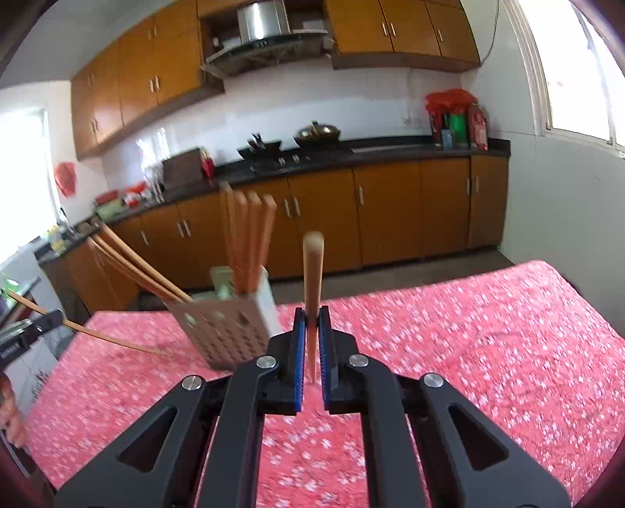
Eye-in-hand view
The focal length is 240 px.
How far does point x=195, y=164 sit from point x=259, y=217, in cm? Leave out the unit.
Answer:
201.3
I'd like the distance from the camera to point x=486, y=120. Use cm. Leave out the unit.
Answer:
130.8
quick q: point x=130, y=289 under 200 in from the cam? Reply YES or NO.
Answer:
YES
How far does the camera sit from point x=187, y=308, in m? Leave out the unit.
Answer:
0.260
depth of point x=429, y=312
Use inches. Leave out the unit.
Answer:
14.5
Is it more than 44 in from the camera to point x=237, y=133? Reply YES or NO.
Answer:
YES
